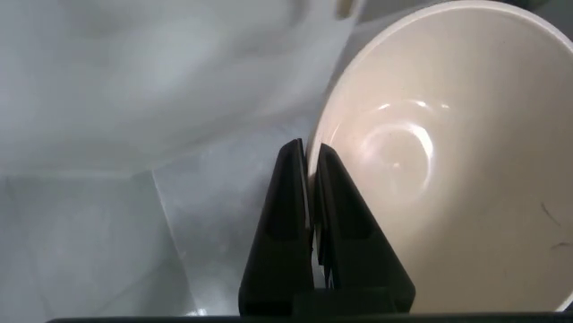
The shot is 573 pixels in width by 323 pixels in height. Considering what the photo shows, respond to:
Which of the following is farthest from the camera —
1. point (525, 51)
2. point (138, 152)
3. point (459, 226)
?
point (138, 152)

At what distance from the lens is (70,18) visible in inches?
5.84

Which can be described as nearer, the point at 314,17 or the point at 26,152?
the point at 314,17

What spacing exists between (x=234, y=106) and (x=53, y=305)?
0.342 metres

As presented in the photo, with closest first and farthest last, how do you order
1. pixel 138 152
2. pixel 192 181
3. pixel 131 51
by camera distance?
1. pixel 131 51
2. pixel 138 152
3. pixel 192 181

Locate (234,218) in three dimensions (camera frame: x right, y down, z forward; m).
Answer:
(-0.130, 0.140, 0.746)

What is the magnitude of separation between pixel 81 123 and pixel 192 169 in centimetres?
45.9

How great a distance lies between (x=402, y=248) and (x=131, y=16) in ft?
0.633

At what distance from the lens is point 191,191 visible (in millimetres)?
738

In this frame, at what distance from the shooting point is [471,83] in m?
0.136

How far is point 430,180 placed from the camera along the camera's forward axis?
15.7 cm

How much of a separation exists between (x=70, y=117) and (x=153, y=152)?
0.242 meters

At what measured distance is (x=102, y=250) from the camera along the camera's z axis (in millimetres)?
483

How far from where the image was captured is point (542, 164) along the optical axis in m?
0.126

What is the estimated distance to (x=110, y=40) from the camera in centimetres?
17.6

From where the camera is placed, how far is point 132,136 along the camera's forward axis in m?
0.374

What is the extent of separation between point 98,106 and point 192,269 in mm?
593

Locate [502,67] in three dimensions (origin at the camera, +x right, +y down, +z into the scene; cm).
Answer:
(9.4, -4.1, 12.4)

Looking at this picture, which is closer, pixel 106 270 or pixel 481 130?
pixel 481 130

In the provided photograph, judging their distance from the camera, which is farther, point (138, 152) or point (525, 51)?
point (138, 152)

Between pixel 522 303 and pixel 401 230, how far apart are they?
56 millimetres

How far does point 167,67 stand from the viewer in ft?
0.753

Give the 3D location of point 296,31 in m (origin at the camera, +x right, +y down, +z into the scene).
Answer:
(0.010, -0.107, 0.238)
